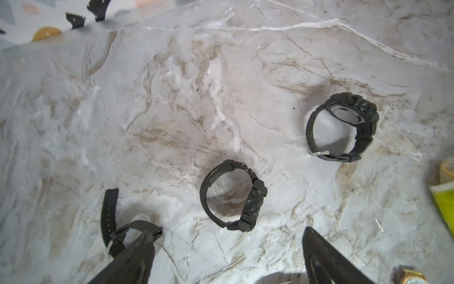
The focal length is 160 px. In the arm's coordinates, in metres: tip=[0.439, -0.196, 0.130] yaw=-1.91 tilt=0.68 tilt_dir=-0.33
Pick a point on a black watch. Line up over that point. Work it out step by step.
Black watch: at (233, 196)
Going straight down, the gripper lands at: (224, 208)
Offset right in the image ≈ 0.011 m
Offset up in the image ≈ 0.013 m
Image right, in the arm's axes = (cos(yaw), sin(yaw)) = (cos(-1.91), sin(-1.91)) = (-0.333, -0.943)
Image up, in the arm's axes = (-sin(yaw), cos(yaw)) = (0.943, -0.333)
Move = offset right × image right + offset up × image up = 0.011 × (-0.333, -0.943) + 0.013 × (0.943, -0.333) = (0.009, -0.015) m
Target = tip + move = (0.439, -0.196) + (0.009, -0.015) = (0.448, -0.211) m
Length of the move = √(0.009² + (-0.015)²) = 0.017 m
Already lined up (within 0.02 m)? 0.017 < 0.02, so yes
